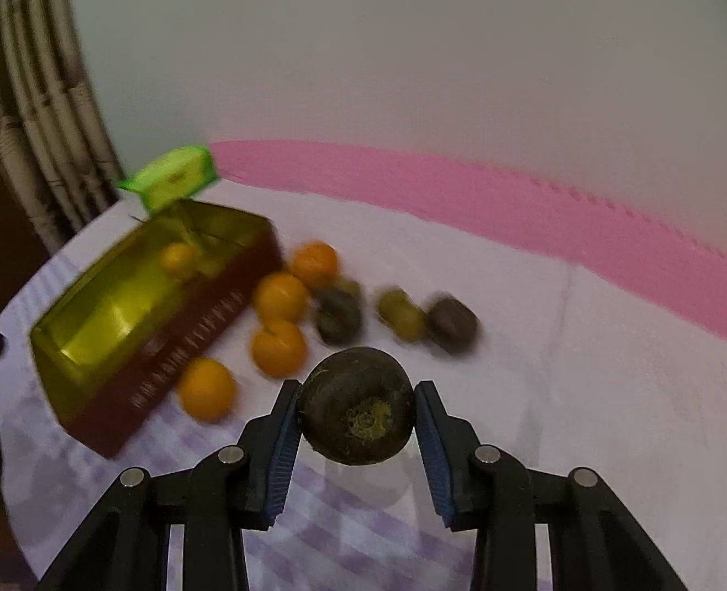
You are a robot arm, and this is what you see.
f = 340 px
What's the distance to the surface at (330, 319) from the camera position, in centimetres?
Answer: Roughly 22.5 cm.
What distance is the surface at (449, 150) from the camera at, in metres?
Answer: Roughly 0.414 m.
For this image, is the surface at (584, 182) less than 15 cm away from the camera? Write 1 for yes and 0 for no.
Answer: 0
